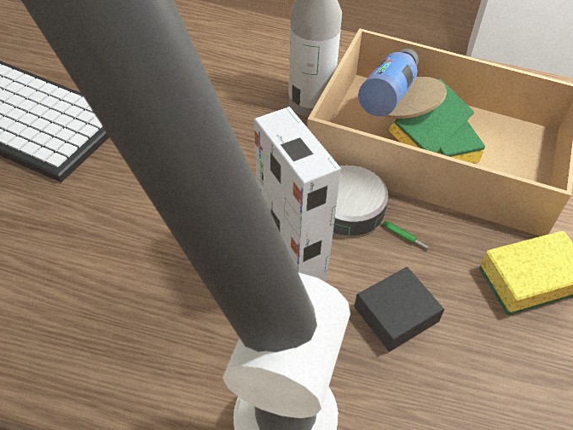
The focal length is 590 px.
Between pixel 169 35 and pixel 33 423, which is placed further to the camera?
pixel 33 423

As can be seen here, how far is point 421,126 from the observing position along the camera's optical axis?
0.724 metres

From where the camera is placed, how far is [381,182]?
67.6 cm

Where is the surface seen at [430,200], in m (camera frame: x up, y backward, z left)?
(0.018, -0.701, -0.172)

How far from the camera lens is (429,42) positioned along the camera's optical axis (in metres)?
2.416

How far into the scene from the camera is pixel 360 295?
58.9 cm

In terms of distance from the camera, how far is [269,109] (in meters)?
0.804

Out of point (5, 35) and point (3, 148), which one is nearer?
point (3, 148)

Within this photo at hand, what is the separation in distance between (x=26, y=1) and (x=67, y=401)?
1.376 ft

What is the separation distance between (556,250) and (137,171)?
1.637 ft

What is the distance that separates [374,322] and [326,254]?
0.270ft

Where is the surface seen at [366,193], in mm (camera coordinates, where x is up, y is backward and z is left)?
(24, -665, -90)

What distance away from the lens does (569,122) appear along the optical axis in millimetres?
726

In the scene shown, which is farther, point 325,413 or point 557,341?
point 557,341

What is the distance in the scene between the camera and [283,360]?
1.200 feet

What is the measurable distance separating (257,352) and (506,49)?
6.368 feet

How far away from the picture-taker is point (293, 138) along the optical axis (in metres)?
0.518

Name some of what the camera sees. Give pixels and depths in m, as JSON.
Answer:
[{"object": "bottle", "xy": [389, 83], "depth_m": 0.665}, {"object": "sponge", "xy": [433, 124], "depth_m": 0.729}, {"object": "box", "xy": [298, 188], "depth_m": 0.502}, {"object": "can", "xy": [359, 201], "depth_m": 0.656}]
